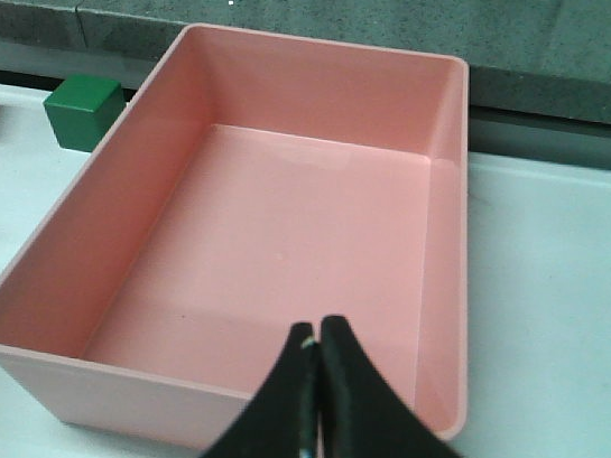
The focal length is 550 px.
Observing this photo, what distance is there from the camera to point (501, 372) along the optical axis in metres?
0.38

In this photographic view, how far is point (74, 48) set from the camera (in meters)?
0.53

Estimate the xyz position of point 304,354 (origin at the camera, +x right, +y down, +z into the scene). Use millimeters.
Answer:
(0, 22, 97)

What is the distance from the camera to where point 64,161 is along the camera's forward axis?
1.640 feet

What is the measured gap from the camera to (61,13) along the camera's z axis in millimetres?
496

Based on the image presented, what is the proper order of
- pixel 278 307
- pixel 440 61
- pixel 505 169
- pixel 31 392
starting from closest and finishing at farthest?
1. pixel 31 392
2. pixel 278 307
3. pixel 440 61
4. pixel 505 169

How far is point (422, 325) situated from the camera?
386mm

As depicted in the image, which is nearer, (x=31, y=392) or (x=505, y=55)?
(x=31, y=392)

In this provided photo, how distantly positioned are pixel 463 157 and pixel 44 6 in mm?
391

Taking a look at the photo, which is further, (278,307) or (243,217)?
(243,217)

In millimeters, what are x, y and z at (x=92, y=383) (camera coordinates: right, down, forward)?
(-104, 75, 275)

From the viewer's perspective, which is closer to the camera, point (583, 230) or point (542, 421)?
point (542, 421)

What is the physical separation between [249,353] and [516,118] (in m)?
0.32

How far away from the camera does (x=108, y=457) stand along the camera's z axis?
331 mm

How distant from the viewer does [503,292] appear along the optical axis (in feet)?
1.38

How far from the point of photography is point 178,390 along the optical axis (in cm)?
25.9

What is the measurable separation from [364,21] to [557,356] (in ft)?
1.07

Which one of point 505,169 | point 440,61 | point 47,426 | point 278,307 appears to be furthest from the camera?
point 505,169

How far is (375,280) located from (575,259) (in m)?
0.17

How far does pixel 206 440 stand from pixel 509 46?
399 millimetres

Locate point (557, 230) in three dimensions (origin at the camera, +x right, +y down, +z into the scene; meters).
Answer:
(0.213, 0.001, 0.465)

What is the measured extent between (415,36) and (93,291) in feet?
1.11

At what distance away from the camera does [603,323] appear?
0.41m
